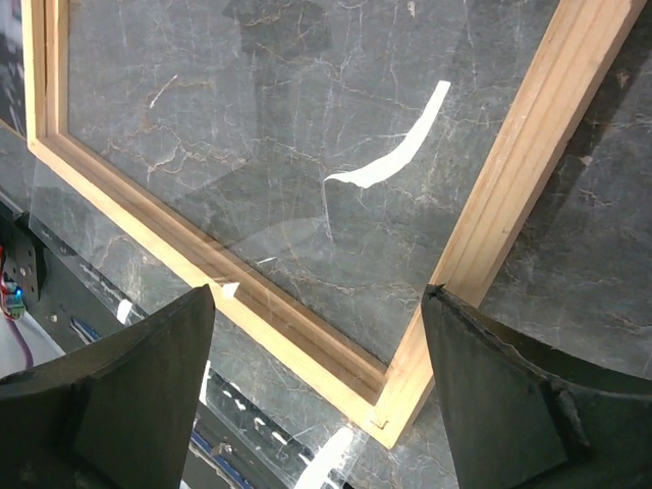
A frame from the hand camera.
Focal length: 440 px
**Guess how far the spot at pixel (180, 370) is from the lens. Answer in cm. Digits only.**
11.4

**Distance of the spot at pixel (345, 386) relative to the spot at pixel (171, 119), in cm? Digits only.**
17.6

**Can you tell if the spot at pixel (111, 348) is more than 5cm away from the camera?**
yes

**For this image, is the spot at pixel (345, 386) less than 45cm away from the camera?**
yes

